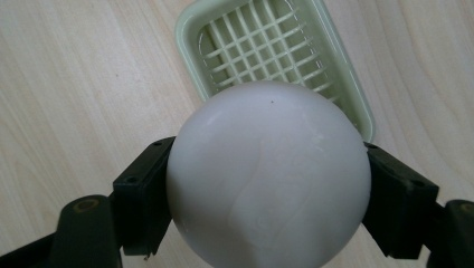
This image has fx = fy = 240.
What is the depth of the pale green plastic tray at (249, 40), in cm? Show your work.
Real size ≈ 10.7 cm
Opposite edges: (175, 28), (354, 73)
Size in pixels = √((354 − 175)² + (73 − 28)²) = 185 px
Depth = focal length × real size / size in pixels = 240 × 10.7 / 185 = 13.9 cm
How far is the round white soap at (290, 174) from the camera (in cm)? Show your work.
Real size ≈ 6.3 cm
Opposite edges: (168, 174), (369, 174)
Size in pixels = 369 − 168 = 201 px
Depth = focal length × real size / size in pixels = 240 × 6.3 / 201 = 7.5 cm
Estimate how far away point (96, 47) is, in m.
0.174
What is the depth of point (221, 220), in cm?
7.1
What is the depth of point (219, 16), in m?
0.148
